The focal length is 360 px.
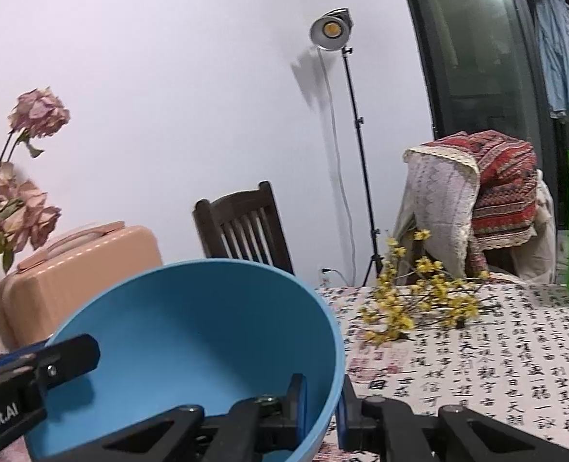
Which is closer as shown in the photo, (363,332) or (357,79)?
(363,332)

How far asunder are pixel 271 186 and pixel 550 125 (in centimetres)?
162.4

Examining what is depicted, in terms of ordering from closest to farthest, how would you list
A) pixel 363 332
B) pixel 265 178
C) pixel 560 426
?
pixel 560 426, pixel 363 332, pixel 265 178

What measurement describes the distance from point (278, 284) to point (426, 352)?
15.56 inches

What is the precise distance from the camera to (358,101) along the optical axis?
1835mm

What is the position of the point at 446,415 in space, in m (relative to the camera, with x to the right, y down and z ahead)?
(0.040, 0.045, 0.074)

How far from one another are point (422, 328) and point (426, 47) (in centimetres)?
184.2

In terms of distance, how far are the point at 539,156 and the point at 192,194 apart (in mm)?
1870

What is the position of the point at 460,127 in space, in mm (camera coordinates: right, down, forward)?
(986, -638, 1852)

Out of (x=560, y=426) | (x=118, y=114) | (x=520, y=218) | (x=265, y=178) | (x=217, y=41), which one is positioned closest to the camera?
(x=560, y=426)

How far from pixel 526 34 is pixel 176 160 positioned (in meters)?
1.987

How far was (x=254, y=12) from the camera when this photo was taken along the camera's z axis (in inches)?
56.95

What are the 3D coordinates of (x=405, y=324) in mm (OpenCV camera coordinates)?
(188, 142, 521)

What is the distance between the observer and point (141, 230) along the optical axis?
24.70 inches

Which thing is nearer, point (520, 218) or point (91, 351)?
point (91, 351)

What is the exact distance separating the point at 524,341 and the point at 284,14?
1.892 meters

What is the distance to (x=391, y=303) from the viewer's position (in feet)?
1.724

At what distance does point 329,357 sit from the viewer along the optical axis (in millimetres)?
135

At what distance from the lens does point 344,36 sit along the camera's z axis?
1.573 metres

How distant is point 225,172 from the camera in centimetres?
120.1

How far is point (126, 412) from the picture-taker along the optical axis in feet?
0.538

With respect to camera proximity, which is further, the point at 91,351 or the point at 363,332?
the point at 363,332

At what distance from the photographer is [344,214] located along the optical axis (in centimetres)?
213.7
